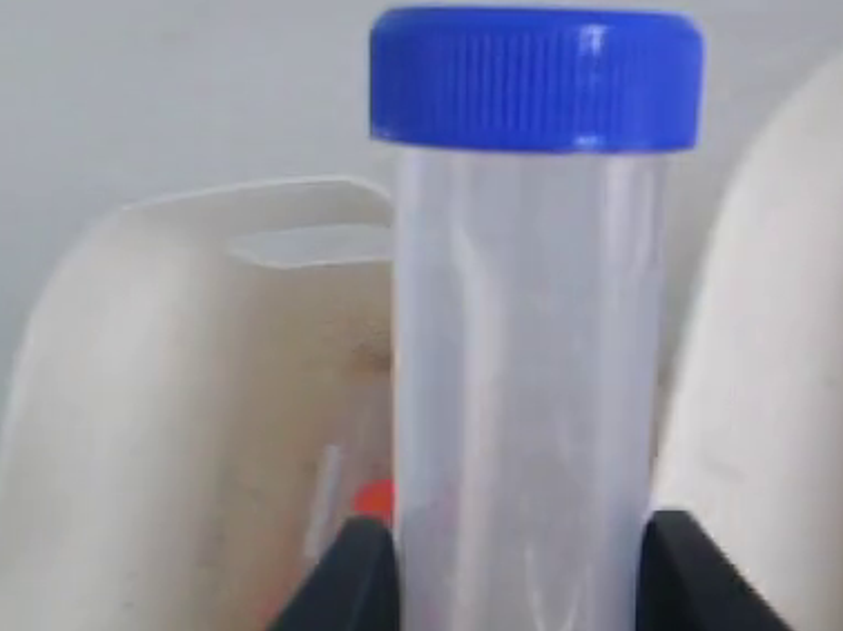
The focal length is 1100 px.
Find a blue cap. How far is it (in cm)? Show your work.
Position in the image: (518, 81)
Endpoints: (533, 149), (537, 9)
Apparent span = √((537 - 533)² + (149 - 9)²) = 140 px
True span ≈ 1.3 cm
Depth = focal length × true span / apparent span = 1100 × 1.3 / 140 = 10.2 cm
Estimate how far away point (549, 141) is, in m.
0.10
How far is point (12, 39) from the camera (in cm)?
72.9
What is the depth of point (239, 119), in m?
0.56
